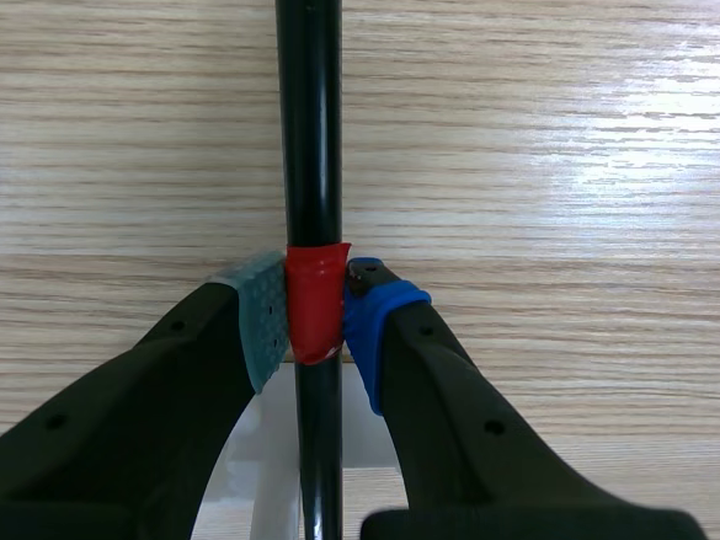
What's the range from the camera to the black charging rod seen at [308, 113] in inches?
3.6 inches
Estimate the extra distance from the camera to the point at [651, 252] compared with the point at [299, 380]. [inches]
0.8 inches
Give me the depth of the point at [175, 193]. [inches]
4.7 inches
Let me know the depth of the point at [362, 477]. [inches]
7.4 inches
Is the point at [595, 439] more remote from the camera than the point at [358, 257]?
Yes
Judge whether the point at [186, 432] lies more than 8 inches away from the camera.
No
